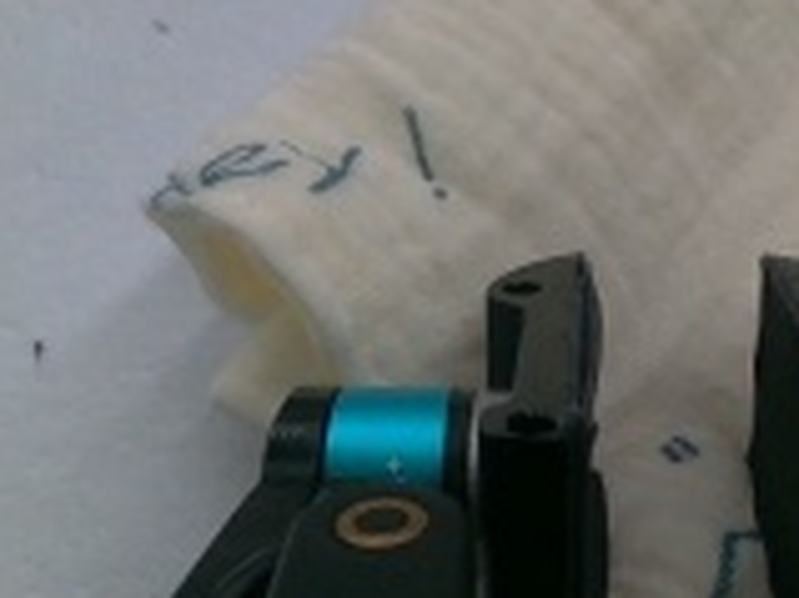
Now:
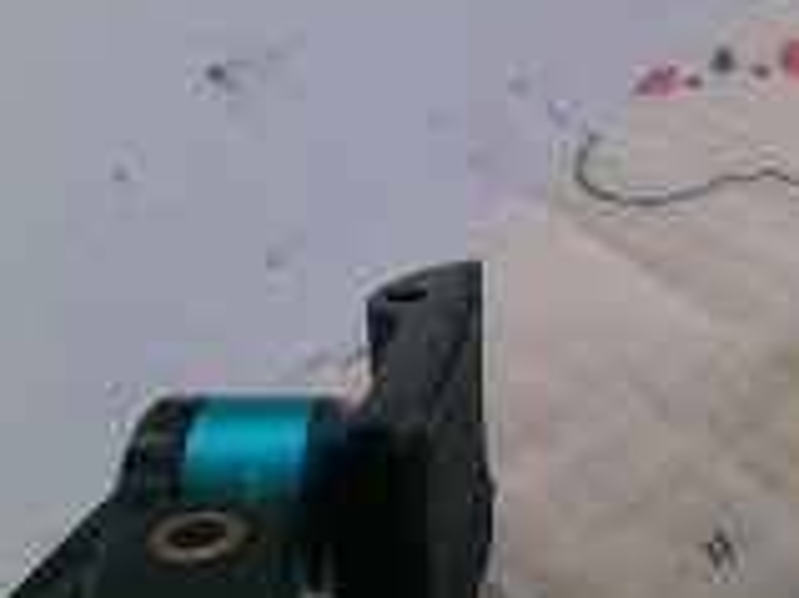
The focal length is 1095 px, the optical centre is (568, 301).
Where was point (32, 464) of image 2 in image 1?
out of view
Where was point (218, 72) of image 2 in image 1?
out of view
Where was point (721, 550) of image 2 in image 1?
moved
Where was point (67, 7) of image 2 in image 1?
out of view
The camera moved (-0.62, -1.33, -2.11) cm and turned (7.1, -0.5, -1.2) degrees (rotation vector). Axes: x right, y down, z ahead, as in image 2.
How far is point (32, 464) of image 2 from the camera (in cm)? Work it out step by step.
Same point in image 1: out of view, so can't triangulate
Estimated depth ≈ 14.8 cm
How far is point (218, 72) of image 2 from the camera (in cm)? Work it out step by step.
Same point in image 1: out of view, so can't triangulate
Estimated depth ≈ 19.4 cm
